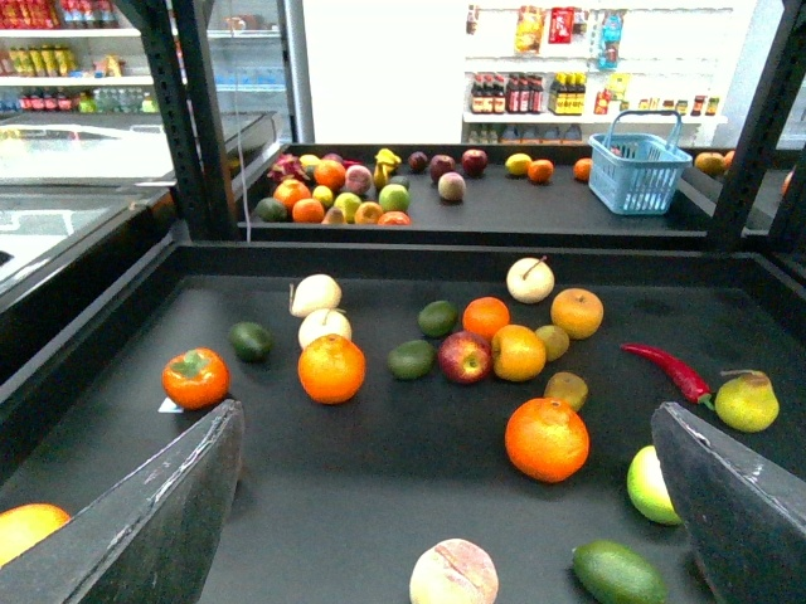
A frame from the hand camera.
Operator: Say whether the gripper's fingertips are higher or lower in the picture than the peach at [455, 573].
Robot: higher
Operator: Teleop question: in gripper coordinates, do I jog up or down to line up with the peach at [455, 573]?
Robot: down
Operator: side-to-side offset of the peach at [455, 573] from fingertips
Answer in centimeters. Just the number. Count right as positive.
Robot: +3.9
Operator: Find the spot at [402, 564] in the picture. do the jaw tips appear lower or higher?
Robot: higher
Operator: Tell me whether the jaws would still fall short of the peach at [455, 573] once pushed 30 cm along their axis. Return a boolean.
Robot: false
